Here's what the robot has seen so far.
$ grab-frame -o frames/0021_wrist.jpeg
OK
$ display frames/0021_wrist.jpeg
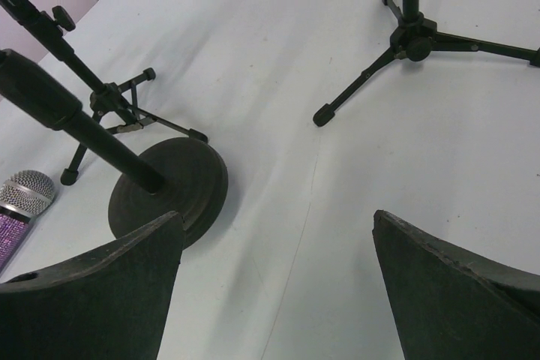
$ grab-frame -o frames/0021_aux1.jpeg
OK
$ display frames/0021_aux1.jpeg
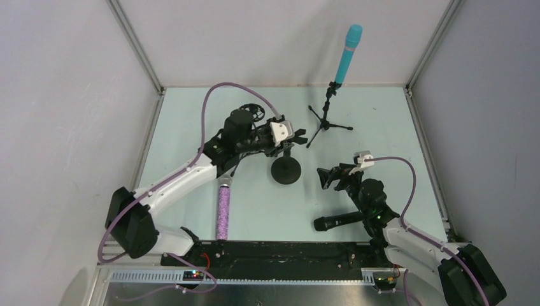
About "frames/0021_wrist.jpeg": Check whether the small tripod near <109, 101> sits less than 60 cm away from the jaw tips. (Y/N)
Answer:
Y
